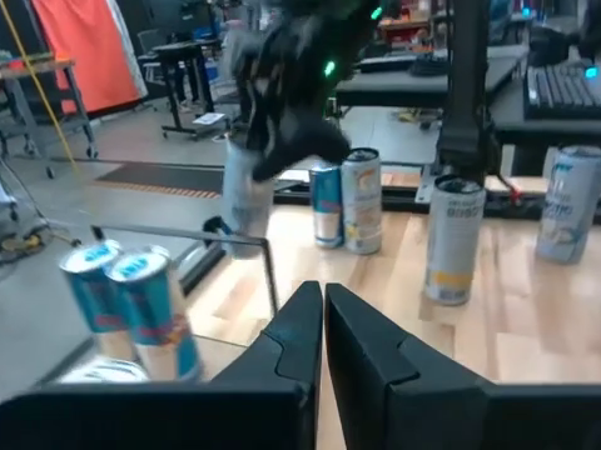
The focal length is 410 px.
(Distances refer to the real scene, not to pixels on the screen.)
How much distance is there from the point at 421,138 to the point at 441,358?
132.38 inches

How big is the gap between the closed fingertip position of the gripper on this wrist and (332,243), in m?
0.544

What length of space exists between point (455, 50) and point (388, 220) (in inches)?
11.16

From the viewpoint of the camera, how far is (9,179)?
3.300 meters

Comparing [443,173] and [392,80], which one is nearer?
[443,173]

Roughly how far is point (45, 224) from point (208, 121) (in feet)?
6.628

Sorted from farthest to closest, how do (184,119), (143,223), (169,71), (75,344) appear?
(184,119) > (169,71) > (143,223) > (75,344)

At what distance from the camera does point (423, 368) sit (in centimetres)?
6.2

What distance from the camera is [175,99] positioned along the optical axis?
432.9 cm

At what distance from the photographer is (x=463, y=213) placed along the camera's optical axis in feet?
1.475

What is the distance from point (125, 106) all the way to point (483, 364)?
5498mm

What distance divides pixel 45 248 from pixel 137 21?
131.76 inches

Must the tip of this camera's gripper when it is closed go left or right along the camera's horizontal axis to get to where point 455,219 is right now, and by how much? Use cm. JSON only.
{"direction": "right", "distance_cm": 16.5}

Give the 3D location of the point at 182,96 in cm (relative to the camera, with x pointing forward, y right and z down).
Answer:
(454.1, -134.0, -145.1)

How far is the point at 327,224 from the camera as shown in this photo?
63.7 cm

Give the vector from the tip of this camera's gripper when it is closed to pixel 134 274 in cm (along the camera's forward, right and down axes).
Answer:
(20.7, -13.8, 1.9)

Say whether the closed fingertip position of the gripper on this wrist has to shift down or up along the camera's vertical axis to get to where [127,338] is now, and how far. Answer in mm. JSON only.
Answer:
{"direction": "down", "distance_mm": 81}

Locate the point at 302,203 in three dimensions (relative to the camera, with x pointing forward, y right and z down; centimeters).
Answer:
(81.2, 0.3, -4.4)

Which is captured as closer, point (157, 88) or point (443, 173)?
point (443, 173)

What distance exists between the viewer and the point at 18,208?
3054 millimetres

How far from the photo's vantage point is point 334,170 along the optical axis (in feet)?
1.955

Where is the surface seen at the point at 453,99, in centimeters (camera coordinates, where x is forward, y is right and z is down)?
(60.9, 22.7, -18.6)

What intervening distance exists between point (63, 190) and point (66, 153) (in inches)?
31.91

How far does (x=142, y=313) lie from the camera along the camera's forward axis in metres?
0.322

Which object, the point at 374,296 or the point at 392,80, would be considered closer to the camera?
the point at 374,296

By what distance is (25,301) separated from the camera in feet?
6.673

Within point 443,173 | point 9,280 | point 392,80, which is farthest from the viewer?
point 9,280
